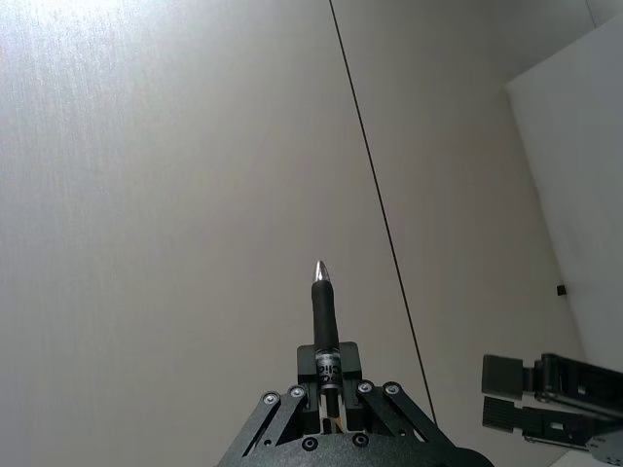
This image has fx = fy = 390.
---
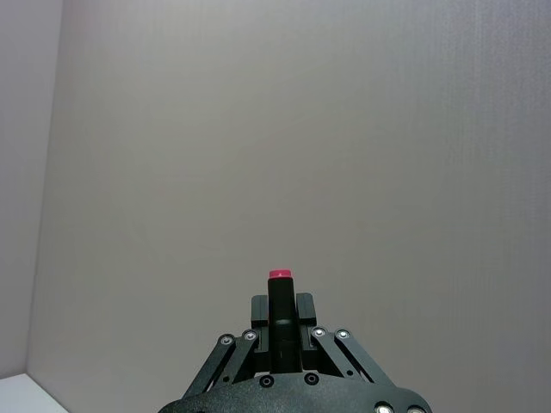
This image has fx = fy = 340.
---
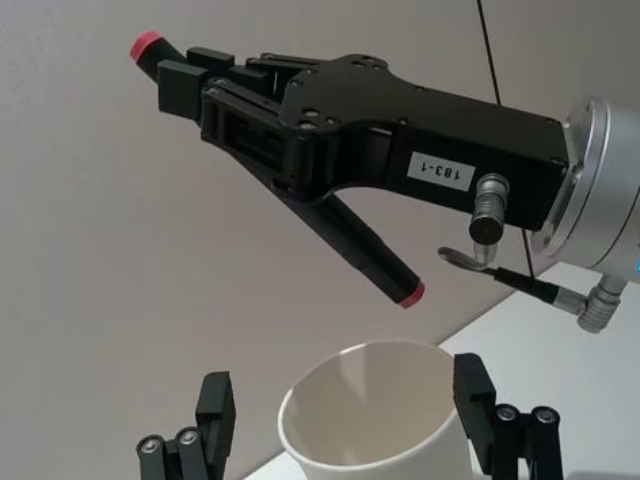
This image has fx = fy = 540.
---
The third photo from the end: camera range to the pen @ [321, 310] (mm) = 177
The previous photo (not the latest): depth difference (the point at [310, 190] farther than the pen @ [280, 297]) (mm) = 144
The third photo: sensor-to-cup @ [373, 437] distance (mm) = 289
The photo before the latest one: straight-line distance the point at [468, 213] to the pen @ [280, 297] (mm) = 146
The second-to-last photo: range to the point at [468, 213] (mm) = 218
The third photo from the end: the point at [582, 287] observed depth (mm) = 712
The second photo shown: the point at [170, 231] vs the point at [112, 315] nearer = point at [170, 231]
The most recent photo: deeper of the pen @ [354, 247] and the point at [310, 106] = pen @ [354, 247]
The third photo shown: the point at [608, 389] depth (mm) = 366
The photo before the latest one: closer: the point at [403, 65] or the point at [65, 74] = point at [403, 65]
